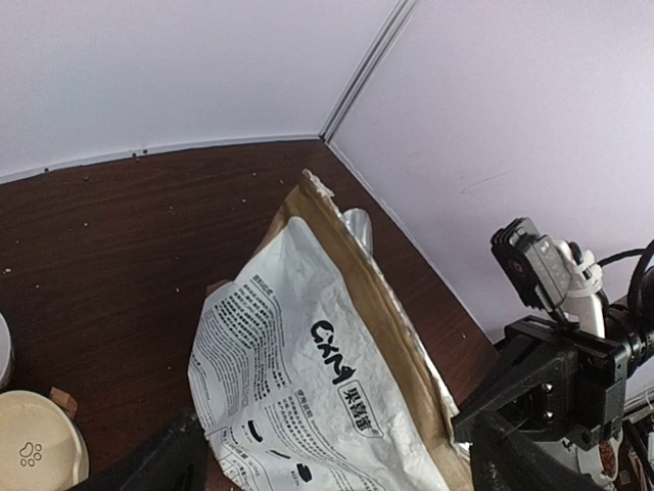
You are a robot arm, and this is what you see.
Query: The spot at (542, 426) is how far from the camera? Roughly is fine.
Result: 17 centimeters.
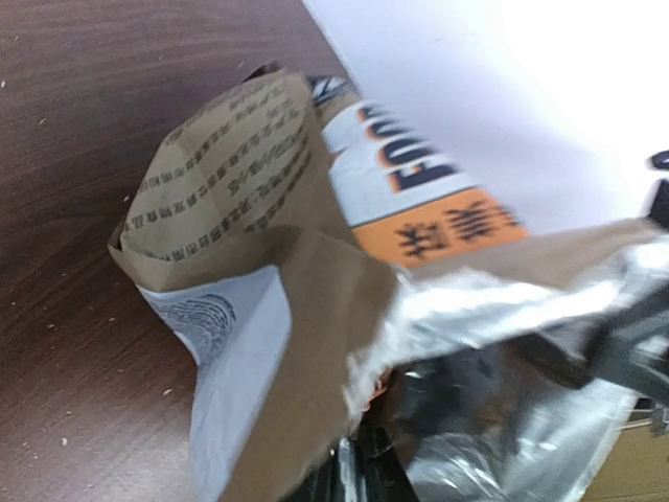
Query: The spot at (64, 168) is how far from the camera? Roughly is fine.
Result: 20 centimeters.
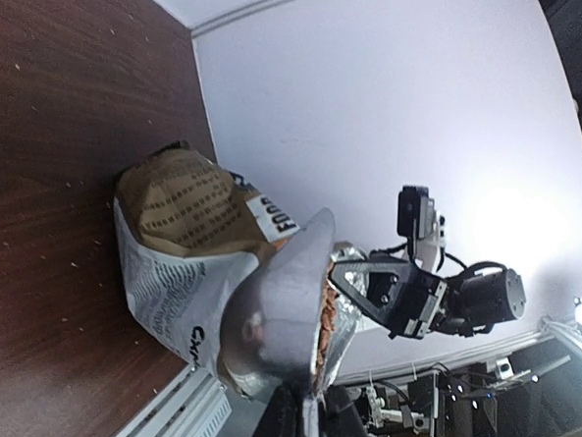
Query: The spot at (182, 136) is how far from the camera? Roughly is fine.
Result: 62 centimeters.
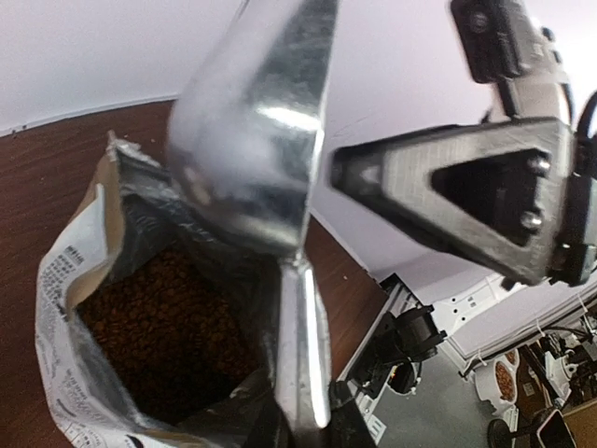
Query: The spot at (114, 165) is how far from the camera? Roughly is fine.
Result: 14 centimeters.
